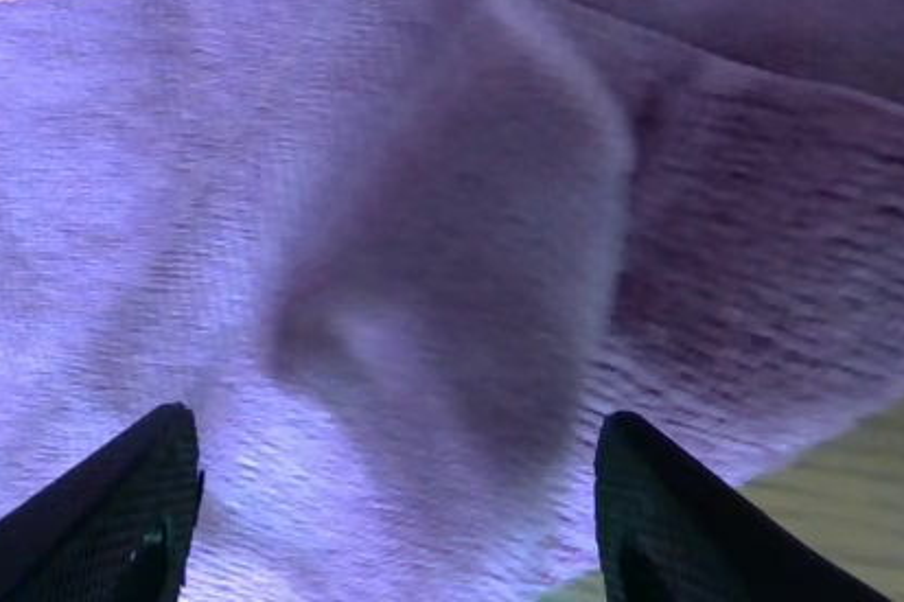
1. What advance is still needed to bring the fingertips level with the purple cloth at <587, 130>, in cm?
~4.3 centimeters
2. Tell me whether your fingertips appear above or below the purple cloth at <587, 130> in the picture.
below
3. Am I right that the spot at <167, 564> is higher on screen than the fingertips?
no
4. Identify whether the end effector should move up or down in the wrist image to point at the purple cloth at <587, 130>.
up
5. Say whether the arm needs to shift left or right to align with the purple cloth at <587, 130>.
right
